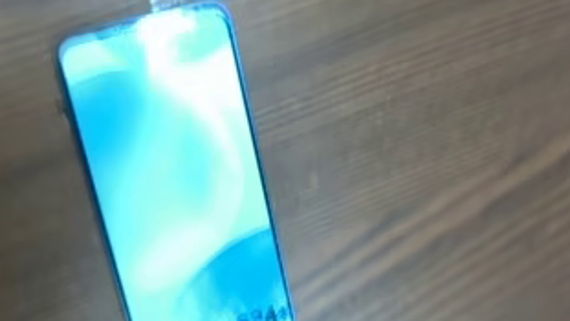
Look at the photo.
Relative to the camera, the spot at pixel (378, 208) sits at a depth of 29.6 centimetres.
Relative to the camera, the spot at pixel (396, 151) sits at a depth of 29.4 centimetres.
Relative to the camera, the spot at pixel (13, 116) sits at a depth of 24.0 centimetres.
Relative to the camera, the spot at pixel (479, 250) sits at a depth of 31.6 centimetres.
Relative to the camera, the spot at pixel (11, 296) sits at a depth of 25.1 centimetres.
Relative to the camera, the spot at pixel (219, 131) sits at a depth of 26.1 centimetres.
